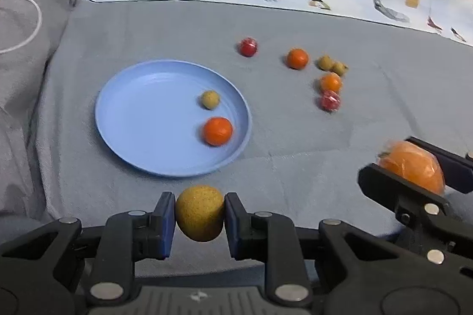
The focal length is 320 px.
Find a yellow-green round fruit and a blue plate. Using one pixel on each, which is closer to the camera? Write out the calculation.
Yellow-green round fruit: pixel (199, 212), depth ≈ 12.7 cm
Blue plate: pixel (147, 112), depth ≈ 41.4 cm
Compare the depths: 12.7 < 41.4
Closer: yellow-green round fruit
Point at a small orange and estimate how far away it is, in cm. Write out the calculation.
Pixel: (217, 131)
Edge pixels: (202, 131), (233, 131)
Size in pixels = 233 - 202 = 31 px
True size ≈ 3.9 cm
Depth = focal length · true size / size in pixels = 320 · 3.9 / 31 = 40.3 cm
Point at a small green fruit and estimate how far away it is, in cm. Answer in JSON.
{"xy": [210, 99], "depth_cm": 42.7}
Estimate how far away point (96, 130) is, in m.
0.385
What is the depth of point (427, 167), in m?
0.126
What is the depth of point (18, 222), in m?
0.223
